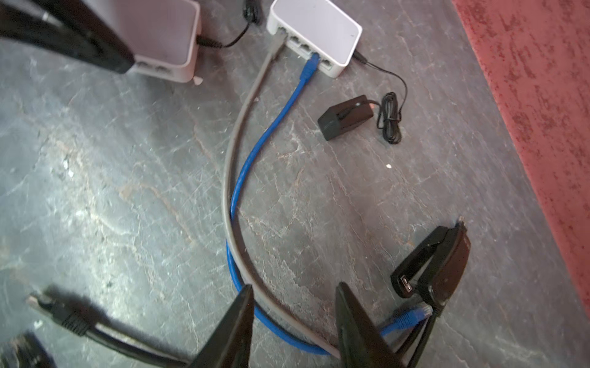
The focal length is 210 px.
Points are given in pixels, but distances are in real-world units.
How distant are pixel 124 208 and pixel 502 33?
1.944ft

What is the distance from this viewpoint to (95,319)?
156mm

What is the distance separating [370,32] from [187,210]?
1.061 ft

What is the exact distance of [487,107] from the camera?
35.7 centimetres

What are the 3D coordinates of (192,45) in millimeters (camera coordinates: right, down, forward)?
(-90, -115, 190)

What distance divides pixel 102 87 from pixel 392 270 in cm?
34.1

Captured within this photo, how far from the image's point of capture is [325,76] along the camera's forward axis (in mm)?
259

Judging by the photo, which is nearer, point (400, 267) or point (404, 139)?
point (400, 267)

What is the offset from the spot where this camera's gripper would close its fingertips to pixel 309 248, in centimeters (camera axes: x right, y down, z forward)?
(2.0, 1.8, 12.2)

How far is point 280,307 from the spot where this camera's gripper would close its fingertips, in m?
0.121

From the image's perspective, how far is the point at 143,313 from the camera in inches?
6.49

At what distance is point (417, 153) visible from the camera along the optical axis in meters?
0.287

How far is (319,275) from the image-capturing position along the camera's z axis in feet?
0.706

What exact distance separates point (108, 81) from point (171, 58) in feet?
0.194

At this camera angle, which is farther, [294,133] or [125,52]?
[294,133]

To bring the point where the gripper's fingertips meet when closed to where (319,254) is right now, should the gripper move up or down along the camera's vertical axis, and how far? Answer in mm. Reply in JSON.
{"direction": "down", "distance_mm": 24}

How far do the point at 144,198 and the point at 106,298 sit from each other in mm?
75

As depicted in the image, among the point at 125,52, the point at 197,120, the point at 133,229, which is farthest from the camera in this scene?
the point at 197,120

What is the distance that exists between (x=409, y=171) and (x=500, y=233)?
18.4cm

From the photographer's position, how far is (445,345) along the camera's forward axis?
0.816ft

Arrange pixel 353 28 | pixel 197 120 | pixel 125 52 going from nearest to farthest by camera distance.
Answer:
pixel 125 52
pixel 197 120
pixel 353 28

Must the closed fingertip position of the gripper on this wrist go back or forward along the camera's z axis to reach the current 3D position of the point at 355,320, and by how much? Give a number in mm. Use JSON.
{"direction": "back", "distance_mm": 24}

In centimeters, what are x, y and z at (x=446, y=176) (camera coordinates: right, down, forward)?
(22.2, -0.3, 29.7)

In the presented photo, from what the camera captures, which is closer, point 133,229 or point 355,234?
point 133,229

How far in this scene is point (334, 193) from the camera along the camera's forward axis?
0.236 metres

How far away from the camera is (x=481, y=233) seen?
301 mm

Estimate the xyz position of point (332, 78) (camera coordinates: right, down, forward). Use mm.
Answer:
(51, -119, 262)
